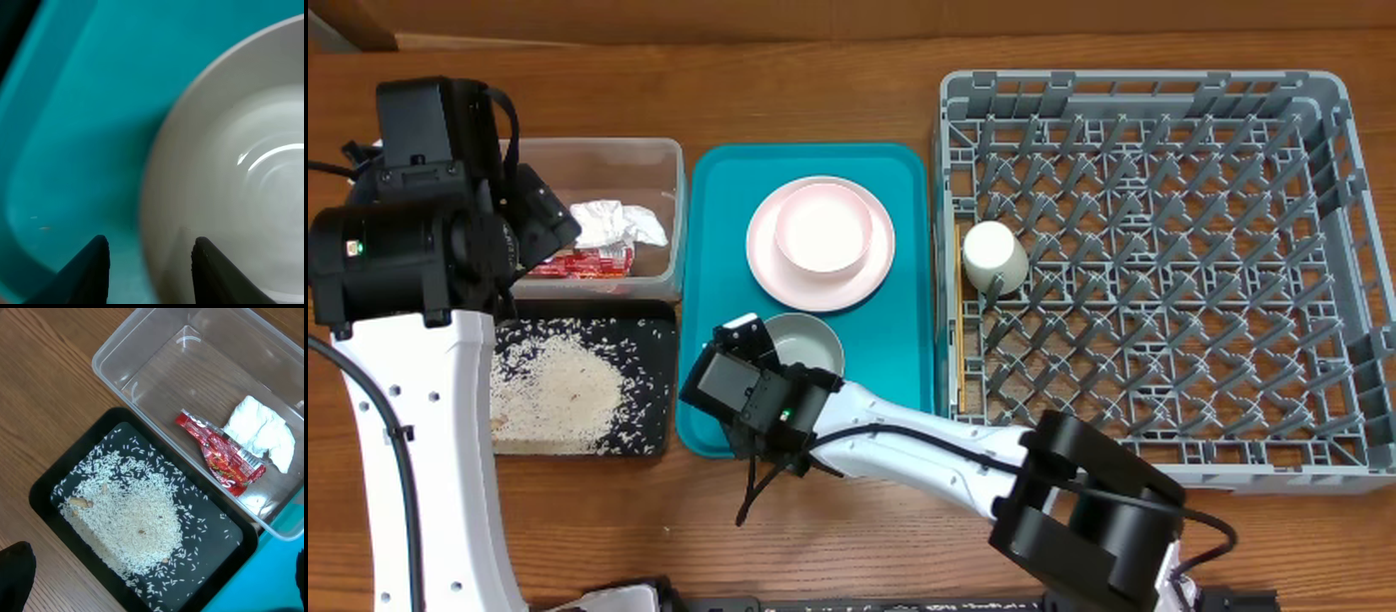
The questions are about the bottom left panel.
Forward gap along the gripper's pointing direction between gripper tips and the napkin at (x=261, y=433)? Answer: About 0.277 meters
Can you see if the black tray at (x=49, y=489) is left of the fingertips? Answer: Yes
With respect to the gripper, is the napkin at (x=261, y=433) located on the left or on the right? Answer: Right
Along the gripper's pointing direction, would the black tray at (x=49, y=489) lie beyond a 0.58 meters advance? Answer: No
